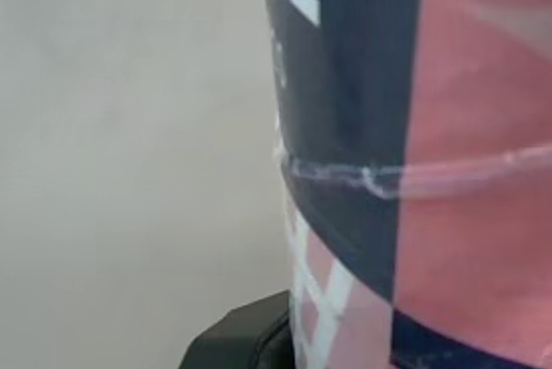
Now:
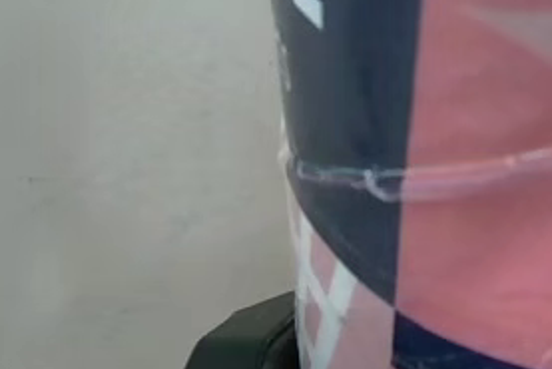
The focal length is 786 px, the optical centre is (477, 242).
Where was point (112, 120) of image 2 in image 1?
[257, 53]
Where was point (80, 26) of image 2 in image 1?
out of view
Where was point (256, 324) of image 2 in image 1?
on the gripper
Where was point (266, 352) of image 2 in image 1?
on the gripper
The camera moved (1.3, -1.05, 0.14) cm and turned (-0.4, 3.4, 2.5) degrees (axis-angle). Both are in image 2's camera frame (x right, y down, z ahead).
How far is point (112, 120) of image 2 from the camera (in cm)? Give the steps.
Match in image 1: (257, 53)
Lens distortion: small
Without the rotation = (257, 53) rotated by (0.4, -3.4, -2.5) degrees = (197, 55)
Shift in x = 197 − 112 = 85 px
Pixels from centre = 197 − 477 = -280 px
Depth = (focal length × move right − pixels from centre × move ahead) ÷ shift = (786 × 1.3 − (-280) × 0.14) ÷ 85 = (1021.8 − (-39.2)) ÷ 85 = 1061 ÷ 85 = 12.5 cm
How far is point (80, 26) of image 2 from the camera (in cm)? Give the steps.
Match in image 1: out of view, so can't triangulate
Estimated depth ≈ 12.8 cm
